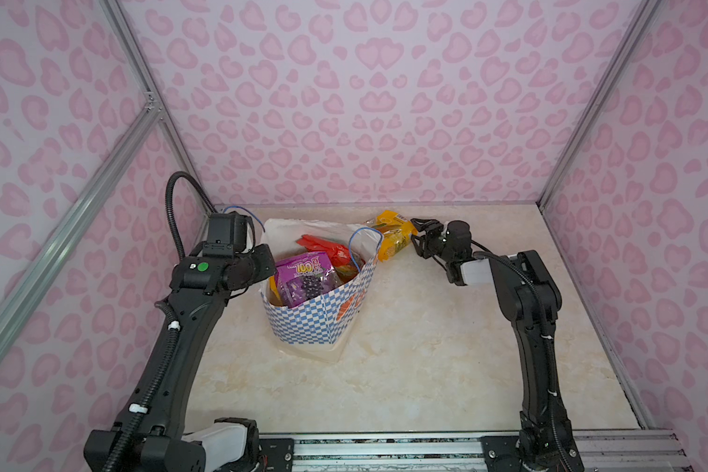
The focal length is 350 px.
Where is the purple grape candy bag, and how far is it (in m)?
(301, 279), 0.779 m
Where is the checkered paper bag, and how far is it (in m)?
(324, 327), 0.751 m
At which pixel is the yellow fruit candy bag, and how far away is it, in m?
(275, 296), 0.823 m
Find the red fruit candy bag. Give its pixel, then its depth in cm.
(340, 255), 86.2 cm
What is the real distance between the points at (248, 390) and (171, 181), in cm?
54.2
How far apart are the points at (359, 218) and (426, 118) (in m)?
0.379
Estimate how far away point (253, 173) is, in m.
1.153
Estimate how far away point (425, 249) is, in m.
1.021
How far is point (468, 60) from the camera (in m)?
0.899
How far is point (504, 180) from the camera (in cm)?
120.3
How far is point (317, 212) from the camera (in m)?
1.225
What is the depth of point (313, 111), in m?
0.994
